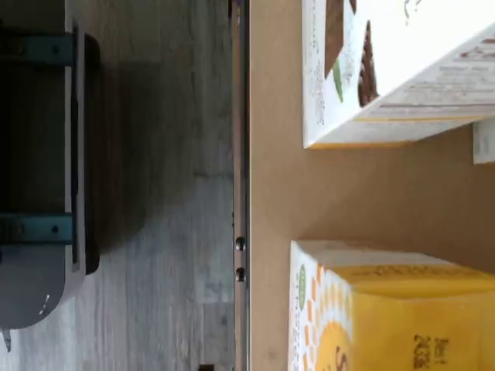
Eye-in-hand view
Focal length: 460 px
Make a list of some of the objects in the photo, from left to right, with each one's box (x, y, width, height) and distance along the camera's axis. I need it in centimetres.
1. yellow cardboard box: [288, 241, 207, 130], 12.1 cm
2. white cardboard box: [302, 0, 193, 148], 12.0 cm

